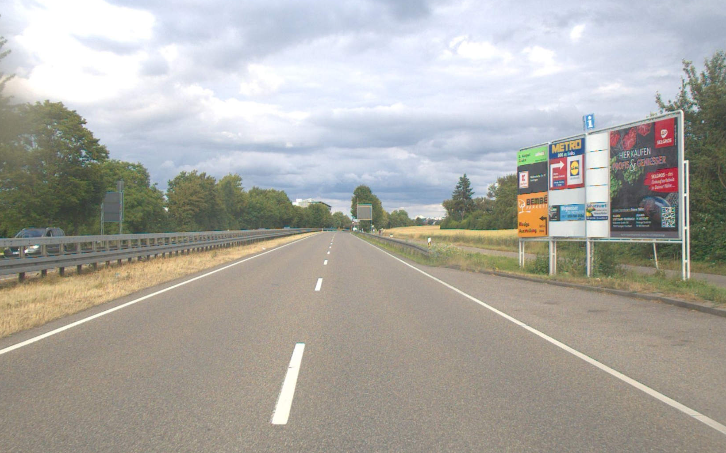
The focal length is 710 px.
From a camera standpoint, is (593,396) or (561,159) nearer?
(593,396)

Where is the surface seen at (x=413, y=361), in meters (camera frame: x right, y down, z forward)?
(0.60, 1.51, 8.37)

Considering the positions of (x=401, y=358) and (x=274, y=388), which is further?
(x=401, y=358)

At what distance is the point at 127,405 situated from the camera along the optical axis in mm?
6188

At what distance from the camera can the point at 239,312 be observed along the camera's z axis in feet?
42.6

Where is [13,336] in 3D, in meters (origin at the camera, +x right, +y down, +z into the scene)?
(-4.78, 1.44, 9.82)

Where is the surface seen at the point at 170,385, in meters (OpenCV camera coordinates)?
(-1.89, 1.49, 7.03)

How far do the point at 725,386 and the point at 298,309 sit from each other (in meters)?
7.99

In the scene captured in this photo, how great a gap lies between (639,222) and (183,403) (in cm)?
1448

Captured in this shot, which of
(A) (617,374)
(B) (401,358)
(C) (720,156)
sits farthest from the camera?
(C) (720,156)

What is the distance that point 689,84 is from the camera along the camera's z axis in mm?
28663

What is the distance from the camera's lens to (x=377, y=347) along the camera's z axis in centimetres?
934

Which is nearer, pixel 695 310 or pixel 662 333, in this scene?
pixel 662 333

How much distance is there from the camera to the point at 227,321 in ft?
38.3

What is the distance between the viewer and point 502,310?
1369 cm

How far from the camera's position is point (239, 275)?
22638mm

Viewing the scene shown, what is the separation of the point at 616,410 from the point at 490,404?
1.07m

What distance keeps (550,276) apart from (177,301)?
10.4 meters

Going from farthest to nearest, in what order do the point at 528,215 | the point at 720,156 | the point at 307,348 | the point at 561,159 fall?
the point at 720,156, the point at 528,215, the point at 561,159, the point at 307,348

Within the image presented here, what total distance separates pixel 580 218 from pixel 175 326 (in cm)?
1331

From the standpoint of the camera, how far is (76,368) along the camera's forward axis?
7.83 metres

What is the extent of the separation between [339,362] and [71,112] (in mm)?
47600

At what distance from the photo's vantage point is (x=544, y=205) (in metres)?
22.4
